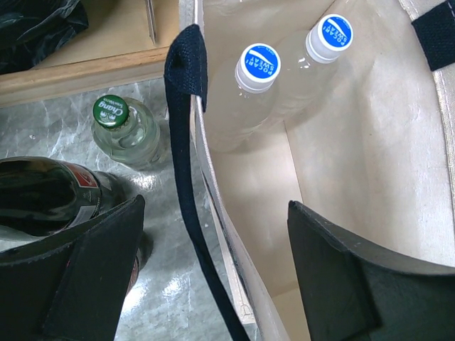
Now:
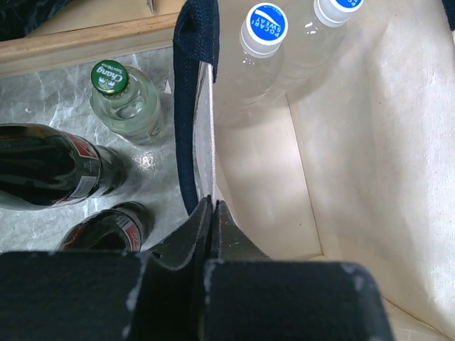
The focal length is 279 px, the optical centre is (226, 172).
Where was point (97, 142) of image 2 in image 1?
[98, 168]
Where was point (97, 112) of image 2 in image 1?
[98, 142]
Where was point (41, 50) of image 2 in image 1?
[47, 80]
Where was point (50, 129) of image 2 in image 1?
[52, 162]
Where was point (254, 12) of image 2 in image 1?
[248, 52]
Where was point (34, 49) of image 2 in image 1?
[41, 80]
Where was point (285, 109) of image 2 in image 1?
[282, 135]
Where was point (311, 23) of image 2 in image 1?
[303, 59]
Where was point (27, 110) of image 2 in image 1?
[31, 136]
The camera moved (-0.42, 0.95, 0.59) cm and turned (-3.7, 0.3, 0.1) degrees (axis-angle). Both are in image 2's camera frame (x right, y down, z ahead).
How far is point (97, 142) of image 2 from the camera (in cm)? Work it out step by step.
Same point in image 1: (98, 168)
Lens distortion: small
With the camera's turn undone = (98, 168) rotated by (3.7, -0.3, -0.1) degrees = (96, 150)
Disparity in y = 150 − 142 = 8 px, too small to triangulate
Depth by eye ≈ 36.4 cm
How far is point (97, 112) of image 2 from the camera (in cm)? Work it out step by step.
Same point in image 1: (98, 142)
Lens distortion: small
With the camera's turn undone = (98, 142) rotated by (3.7, -0.3, -0.1) degrees = (95, 124)
Disparity in y = 124 − 112 = 12 px
Pixels from centre = 124 − 172 = -48 px
Depth = (focal length × move down − pixels from centre × move ahead) ÷ disparity = (279 × 0.95 − (-48) × 0.59) ÷ 12 = (265.05 − (-28.32)) ÷ 12 = 293.37 ÷ 12 = 24.4 cm
